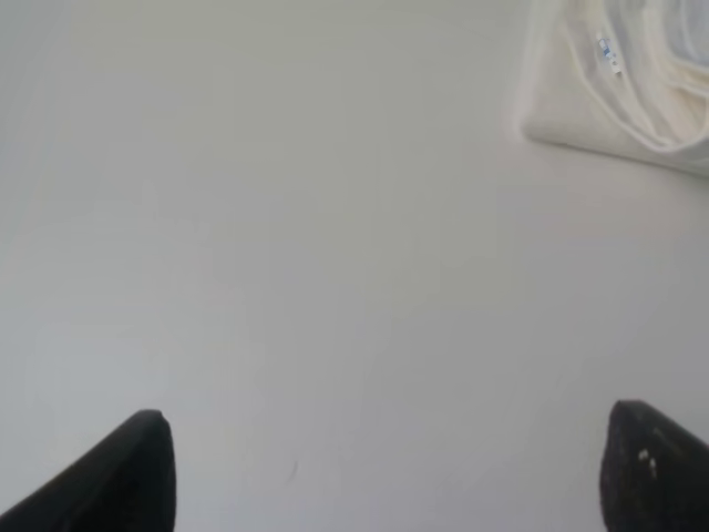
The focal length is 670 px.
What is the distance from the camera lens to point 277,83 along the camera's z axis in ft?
1.662

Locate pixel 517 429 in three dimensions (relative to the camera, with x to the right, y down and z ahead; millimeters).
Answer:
(99, 101, 408)

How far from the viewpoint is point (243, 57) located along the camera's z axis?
20.36 inches

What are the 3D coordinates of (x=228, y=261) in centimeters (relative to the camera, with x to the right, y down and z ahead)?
(-8.5, -0.1, 45.7)

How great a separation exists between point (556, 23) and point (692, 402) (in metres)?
0.278

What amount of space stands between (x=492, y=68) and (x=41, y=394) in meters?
0.382

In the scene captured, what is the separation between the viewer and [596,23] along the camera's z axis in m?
0.481

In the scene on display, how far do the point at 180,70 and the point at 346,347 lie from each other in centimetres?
25.2

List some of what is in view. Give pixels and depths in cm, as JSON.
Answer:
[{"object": "towel", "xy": [619, 83], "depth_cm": 45.8}, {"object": "small dark-printed label", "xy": [607, 52], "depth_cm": 46.6}]

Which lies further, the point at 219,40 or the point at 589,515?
the point at 219,40

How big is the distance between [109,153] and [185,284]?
121 mm

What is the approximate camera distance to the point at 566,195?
0.462 m

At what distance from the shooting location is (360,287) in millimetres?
445

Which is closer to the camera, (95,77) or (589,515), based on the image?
(589,515)

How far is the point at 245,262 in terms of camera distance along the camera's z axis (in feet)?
1.495

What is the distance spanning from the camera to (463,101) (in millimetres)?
493

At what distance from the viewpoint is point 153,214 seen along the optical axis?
0.472 meters
